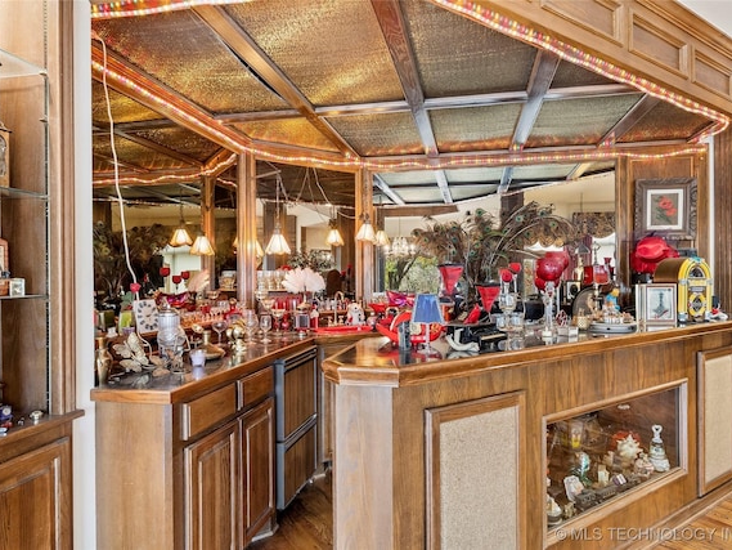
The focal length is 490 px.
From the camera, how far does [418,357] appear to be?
5.66 feet

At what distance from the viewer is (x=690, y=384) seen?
254cm

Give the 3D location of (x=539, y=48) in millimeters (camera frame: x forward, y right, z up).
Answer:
(2165, 770, 1003)

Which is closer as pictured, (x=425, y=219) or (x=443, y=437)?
(x=443, y=437)

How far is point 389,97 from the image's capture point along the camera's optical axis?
115 inches

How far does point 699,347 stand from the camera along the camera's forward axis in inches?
102

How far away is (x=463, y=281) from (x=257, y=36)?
2.80 metres

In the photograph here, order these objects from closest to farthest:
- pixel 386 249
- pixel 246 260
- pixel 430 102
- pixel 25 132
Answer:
pixel 25 132
pixel 430 102
pixel 246 260
pixel 386 249

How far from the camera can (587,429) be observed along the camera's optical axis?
7.51ft

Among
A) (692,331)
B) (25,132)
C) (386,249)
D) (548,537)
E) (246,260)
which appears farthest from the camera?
(386,249)

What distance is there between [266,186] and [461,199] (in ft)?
5.73

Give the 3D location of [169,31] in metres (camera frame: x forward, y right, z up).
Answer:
(2.07, -0.82, 1.01)

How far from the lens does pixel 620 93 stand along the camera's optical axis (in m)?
2.79

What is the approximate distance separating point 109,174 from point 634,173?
12.6ft

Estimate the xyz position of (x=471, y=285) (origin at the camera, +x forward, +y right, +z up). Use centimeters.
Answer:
(442, 95, -9)

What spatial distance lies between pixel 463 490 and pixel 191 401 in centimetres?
101

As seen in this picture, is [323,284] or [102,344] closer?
[102,344]

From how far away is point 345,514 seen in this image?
5.34 ft

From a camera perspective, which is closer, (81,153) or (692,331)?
(81,153)

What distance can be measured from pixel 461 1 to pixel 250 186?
7.44ft

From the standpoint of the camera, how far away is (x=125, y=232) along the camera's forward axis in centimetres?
227

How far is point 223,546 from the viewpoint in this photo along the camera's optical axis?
1970 millimetres

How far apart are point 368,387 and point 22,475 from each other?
1.02m
